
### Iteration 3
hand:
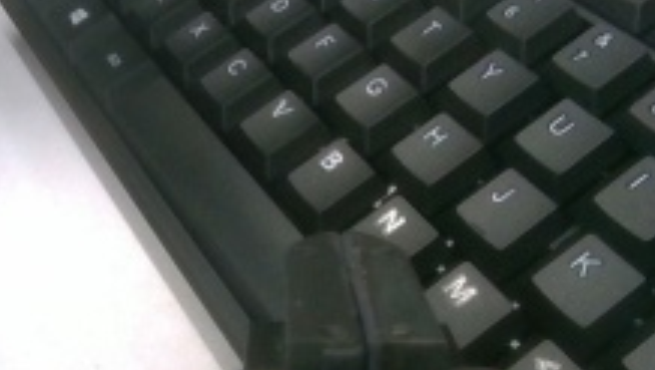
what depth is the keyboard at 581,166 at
12.4 cm
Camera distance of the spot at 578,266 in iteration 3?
11.2 cm

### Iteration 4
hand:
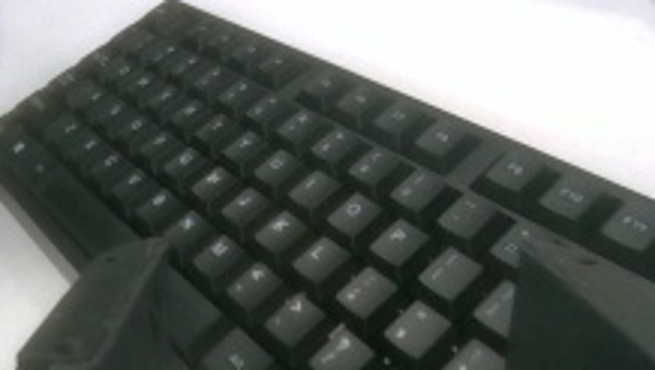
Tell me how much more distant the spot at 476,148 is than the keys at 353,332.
3.6 cm
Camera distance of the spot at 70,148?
26.8 cm
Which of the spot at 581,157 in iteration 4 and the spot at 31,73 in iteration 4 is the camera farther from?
the spot at 31,73 in iteration 4
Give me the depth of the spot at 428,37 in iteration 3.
14.8 cm
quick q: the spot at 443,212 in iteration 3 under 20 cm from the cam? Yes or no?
yes
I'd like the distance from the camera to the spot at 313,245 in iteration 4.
19.9 cm
